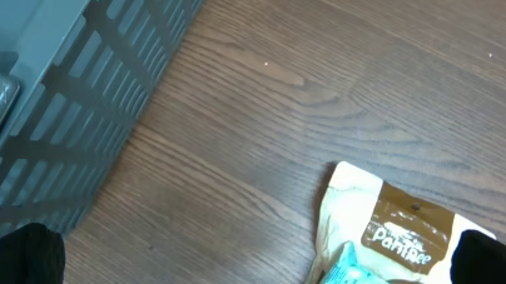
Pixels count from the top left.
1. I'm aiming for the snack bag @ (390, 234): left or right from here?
right
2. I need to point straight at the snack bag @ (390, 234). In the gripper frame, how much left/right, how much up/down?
right by 4.7 inches, down by 7.2 inches
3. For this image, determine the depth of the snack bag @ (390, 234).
13.8 inches
